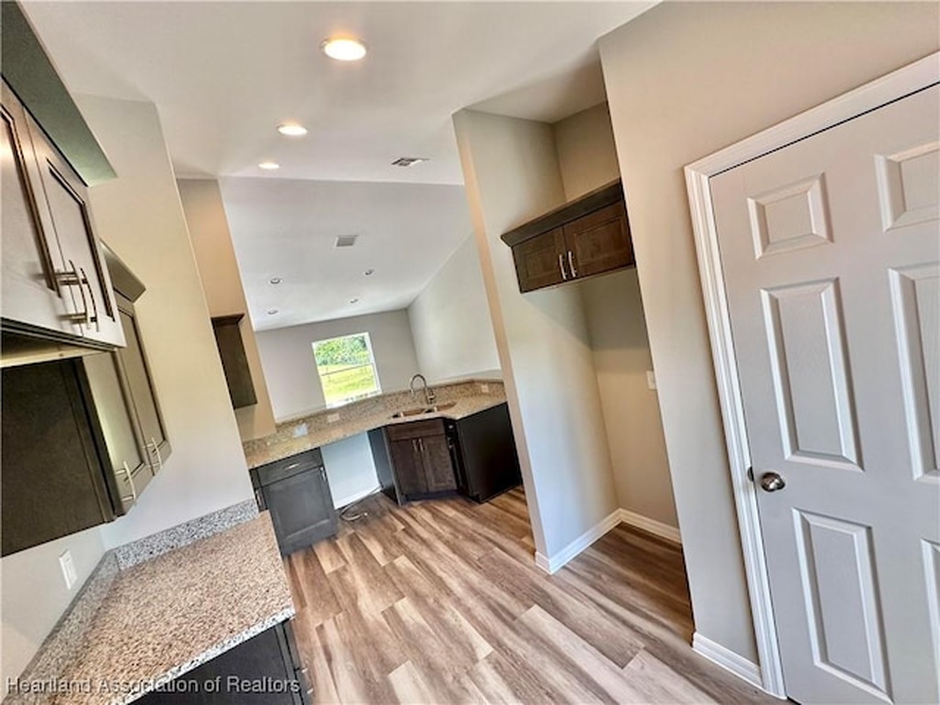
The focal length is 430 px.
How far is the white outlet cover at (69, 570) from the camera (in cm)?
147.4
